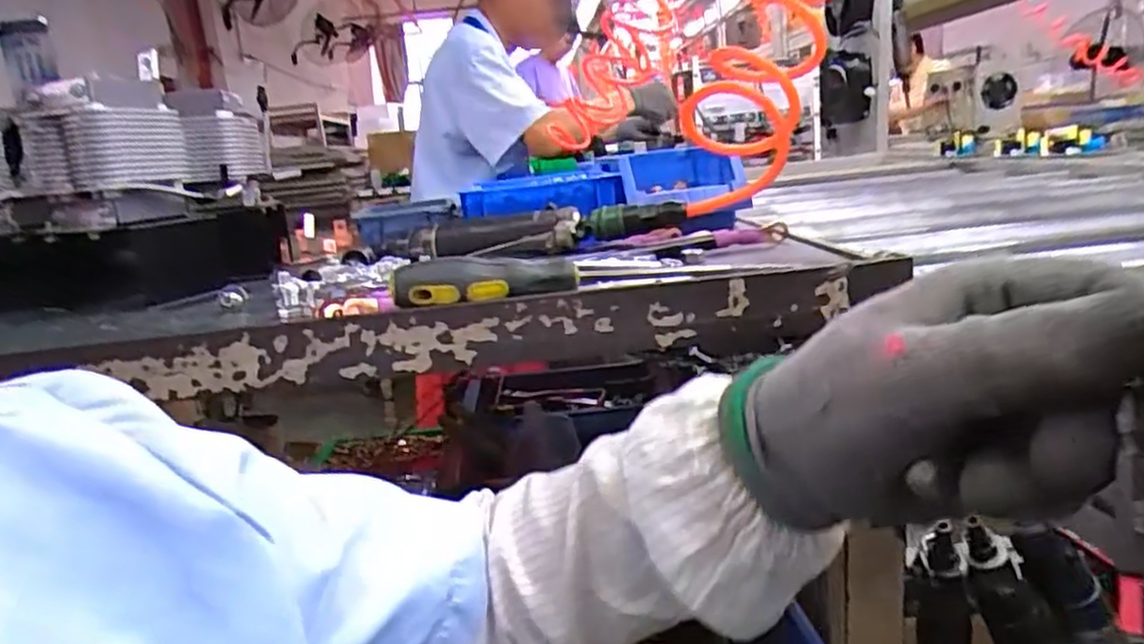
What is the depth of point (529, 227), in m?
0.588
